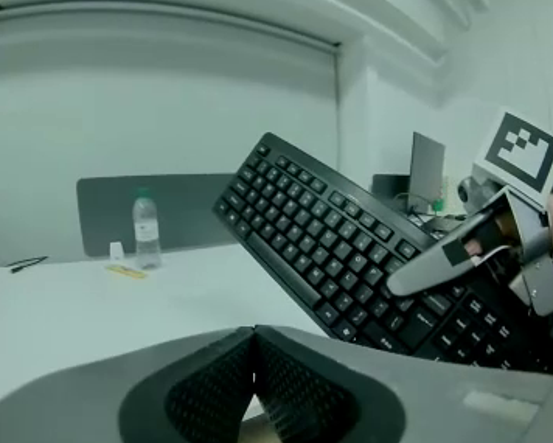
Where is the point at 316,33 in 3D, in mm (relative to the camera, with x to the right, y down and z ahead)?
(240, -1043, 1079)

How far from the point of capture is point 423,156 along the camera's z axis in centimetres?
110.8

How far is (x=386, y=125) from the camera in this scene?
1.25 meters

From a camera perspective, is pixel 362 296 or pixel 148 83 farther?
pixel 148 83

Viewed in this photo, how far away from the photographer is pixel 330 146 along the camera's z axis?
4.296 ft

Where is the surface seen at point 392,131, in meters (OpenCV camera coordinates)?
(0.706, -0.534, 1.292)

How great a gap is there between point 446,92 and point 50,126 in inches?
98.60

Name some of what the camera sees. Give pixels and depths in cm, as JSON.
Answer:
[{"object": "keyboard", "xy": [358, 243], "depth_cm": 22.4}]

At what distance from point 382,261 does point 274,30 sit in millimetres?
1277

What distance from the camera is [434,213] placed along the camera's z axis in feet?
5.16

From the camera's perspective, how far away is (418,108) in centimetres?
142.1

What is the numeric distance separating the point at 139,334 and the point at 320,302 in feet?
1.02

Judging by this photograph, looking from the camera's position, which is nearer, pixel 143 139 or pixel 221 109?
pixel 143 139

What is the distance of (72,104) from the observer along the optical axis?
65.8 centimetres

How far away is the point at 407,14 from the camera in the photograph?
3.520ft

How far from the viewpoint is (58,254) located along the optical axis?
0.73 m

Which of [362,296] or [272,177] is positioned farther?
[272,177]

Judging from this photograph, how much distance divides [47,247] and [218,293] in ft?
2.70
